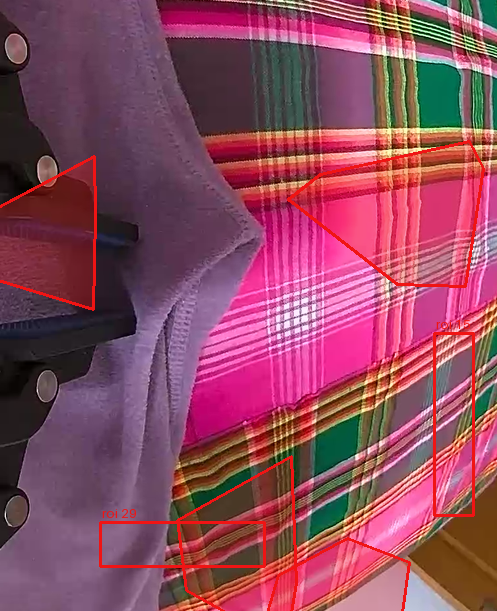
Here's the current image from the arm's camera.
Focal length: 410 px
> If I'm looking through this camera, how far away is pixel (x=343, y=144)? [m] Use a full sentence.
The camera is separated from pixel (x=343, y=144) by 0.162m.
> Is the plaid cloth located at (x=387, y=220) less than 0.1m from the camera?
no
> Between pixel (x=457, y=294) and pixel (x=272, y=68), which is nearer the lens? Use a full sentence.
Comparing pixel (x=272, y=68) and pixel (x=457, y=294), the smaller distance from the camera belongs to pixel (x=272, y=68).
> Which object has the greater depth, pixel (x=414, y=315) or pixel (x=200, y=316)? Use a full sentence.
Of pixel (x=414, y=315) and pixel (x=200, y=316), the one sitting further away is pixel (x=414, y=315).
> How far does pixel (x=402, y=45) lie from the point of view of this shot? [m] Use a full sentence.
The estimated depth of pixel (x=402, y=45) from the camera is 0.160m.
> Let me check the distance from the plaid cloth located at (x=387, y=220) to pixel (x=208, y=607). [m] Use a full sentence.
distance from the plaid cloth located at (x=387, y=220) to pixel (x=208, y=607) is roughly 0.290m
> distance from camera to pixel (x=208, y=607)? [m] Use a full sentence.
Along the camera's viewing axis, pixel (x=208, y=607) is 0.244m out.
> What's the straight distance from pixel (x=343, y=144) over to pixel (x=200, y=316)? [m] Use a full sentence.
The real-world distance between pixel (x=343, y=144) and pixel (x=200, y=316) is approximately 0.095m.
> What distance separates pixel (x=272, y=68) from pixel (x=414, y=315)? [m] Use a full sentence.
In the real scene, pixel (x=272, y=68) and pixel (x=414, y=315) are separated by 0.160m, point to point.
